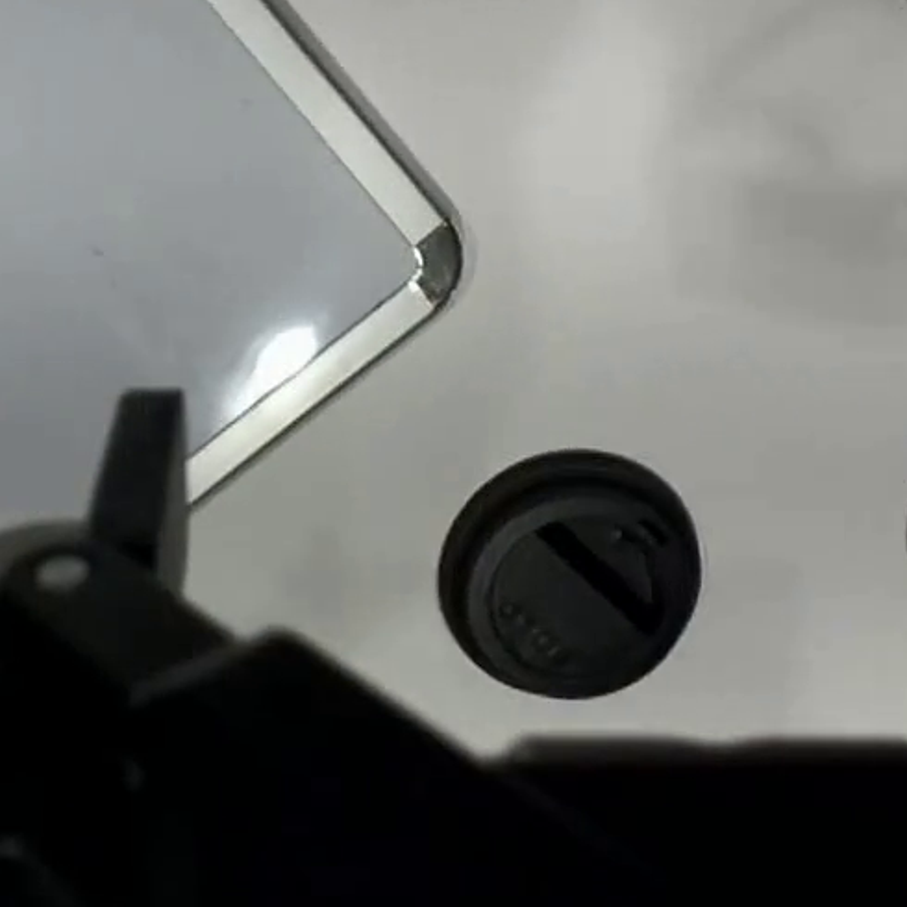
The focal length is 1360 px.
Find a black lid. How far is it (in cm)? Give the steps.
Position in the image: (572, 550)
Endpoints: (439, 574), (700, 574)
Size in the image = 700 - 439 = 261 px
Physical size ≈ 8.0 cm
Depth = focal length * physical size / size in the image = 1360 * 8.0 / 261 = 41.7 cm
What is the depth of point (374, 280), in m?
0.400
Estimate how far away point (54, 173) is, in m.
0.395
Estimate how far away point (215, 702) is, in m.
0.091
